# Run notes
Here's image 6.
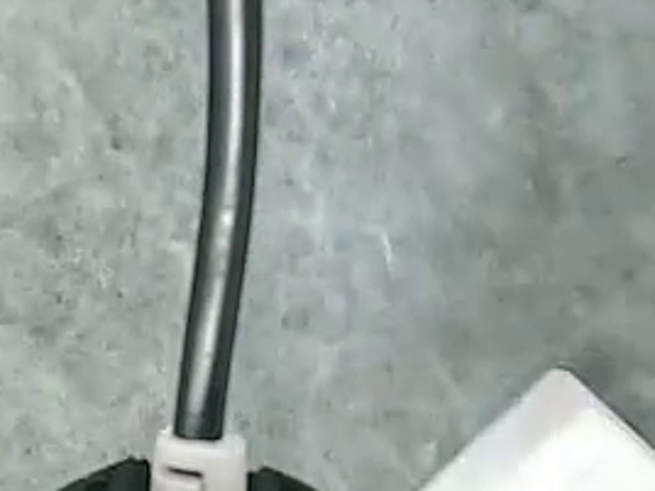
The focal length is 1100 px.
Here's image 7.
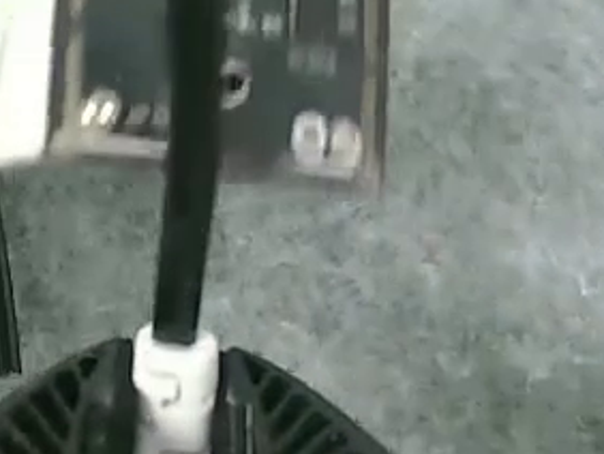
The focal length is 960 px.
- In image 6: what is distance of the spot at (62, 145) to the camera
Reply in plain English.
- I'd estimate 18.8cm.
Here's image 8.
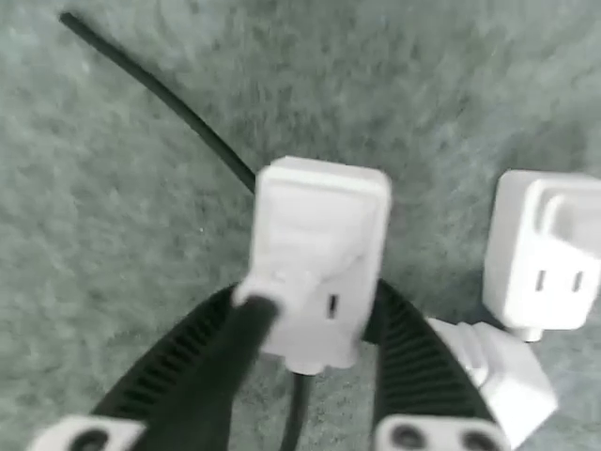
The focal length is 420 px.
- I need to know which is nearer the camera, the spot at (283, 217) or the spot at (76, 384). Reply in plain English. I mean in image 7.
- The spot at (76, 384) is the nearer one.
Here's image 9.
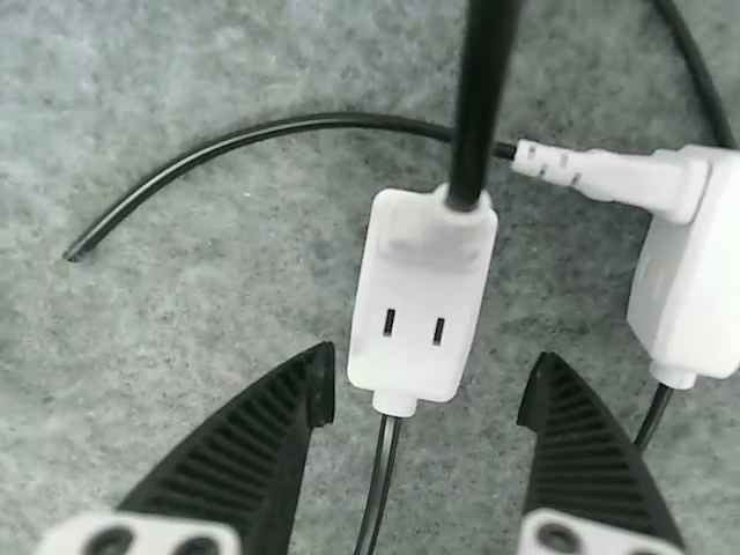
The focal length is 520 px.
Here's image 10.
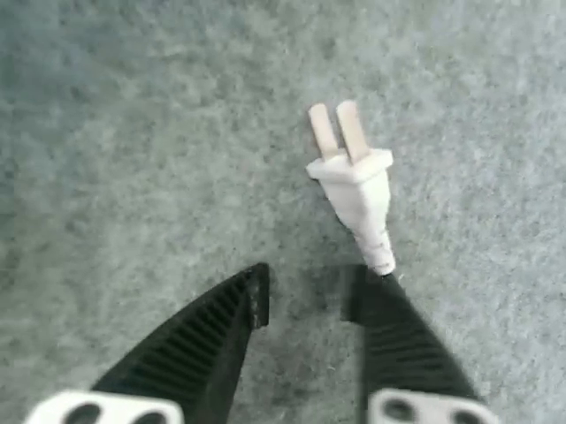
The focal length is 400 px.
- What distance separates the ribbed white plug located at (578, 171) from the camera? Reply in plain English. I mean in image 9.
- Maybe 11.8cm.
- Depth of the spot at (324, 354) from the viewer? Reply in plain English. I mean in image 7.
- The depth is 22.5cm.
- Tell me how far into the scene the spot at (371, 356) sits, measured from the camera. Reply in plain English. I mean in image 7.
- About 22.6cm from the camera.
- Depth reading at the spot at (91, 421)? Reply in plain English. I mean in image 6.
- That's 20.1cm.
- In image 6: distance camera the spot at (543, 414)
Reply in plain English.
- I'd estimate 19.8cm.
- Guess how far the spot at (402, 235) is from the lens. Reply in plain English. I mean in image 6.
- I'd say 19.7cm.
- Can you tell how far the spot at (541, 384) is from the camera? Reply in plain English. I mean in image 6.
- I'd estimate 20.5cm.
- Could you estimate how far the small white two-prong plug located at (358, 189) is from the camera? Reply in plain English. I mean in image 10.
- The camera is 10.6cm from the small white two-prong plug located at (358, 189).
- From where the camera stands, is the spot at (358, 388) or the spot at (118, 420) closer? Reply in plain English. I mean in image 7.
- The spot at (118, 420) sits closer.
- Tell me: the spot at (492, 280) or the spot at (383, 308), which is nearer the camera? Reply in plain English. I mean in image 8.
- Should be the spot at (383, 308).
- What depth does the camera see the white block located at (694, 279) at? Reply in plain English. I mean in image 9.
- The white block located at (694, 279) sits about 11.4cm away.
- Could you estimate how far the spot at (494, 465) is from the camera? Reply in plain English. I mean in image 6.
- Around 19.7cm.
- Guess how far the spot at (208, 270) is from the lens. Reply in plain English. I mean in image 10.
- Around 11.1cm.
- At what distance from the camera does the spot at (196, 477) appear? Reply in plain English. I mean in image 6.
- Its depth is about 11.8cm.
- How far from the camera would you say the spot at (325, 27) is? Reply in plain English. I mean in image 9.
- The depth is 12.9cm.
